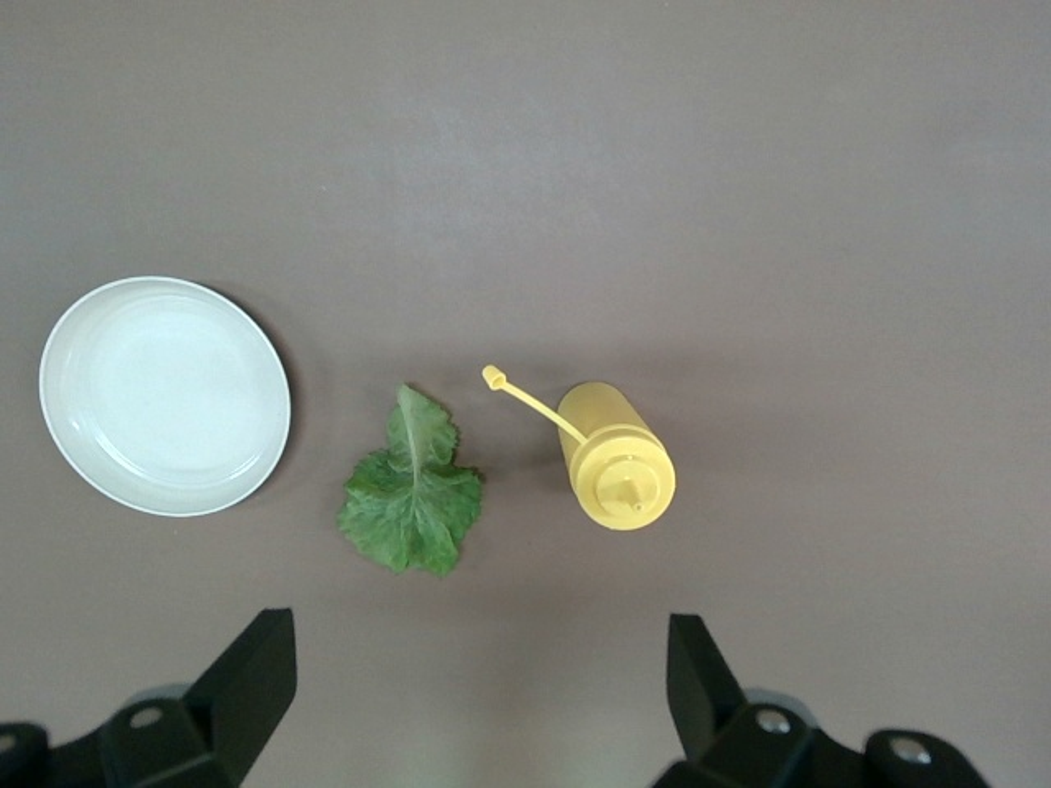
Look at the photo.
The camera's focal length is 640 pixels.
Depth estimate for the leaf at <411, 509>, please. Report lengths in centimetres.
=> 54 centimetres
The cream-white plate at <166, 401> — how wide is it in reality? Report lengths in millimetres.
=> 201 millimetres
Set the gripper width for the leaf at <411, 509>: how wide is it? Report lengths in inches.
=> 4 inches
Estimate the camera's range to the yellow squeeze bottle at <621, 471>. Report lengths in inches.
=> 15 inches
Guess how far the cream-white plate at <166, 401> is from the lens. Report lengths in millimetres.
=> 530 millimetres
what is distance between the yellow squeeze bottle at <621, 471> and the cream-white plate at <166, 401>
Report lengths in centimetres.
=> 39 centimetres
